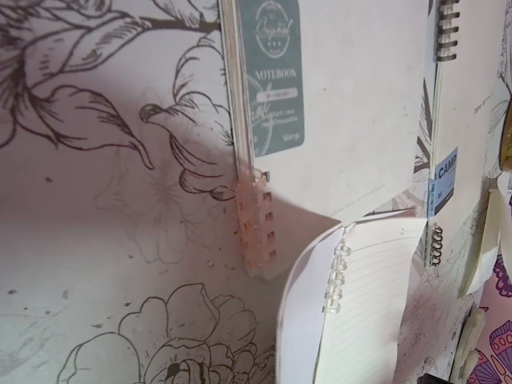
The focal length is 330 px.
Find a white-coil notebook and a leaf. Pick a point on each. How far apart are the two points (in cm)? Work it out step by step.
White-coil notebook: pixel (347, 284), depth ≈ 23.9 cm
Leaf: pixel (84, 122), depth ≈ 10.5 cm
Gap in the image plane ≈ 13.2 cm
Depth gap = 23.9 - 10.5 = 13.4 cm
Straight-line distance = √(gap in the image plane² + depth gap²) = √(13.2² + 13.4²) = 18.8 cm
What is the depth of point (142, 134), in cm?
11.9
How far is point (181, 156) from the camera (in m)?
0.132
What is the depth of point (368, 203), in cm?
23.1
